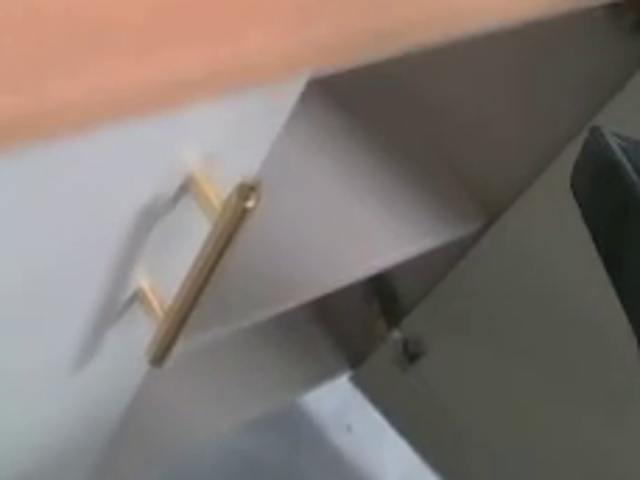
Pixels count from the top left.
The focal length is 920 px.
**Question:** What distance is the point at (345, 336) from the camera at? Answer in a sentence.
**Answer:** In camera coordinates, the point at (345, 336) has a depth of 105.1 cm.

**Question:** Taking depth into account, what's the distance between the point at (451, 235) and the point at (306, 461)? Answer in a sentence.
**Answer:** The segment joining the point at (451, 235) and the point at (306, 461) has a length of 39.7 cm.

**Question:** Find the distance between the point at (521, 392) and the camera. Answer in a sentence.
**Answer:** The picture puts the point at (521, 392) at a depth of 89.4 cm.

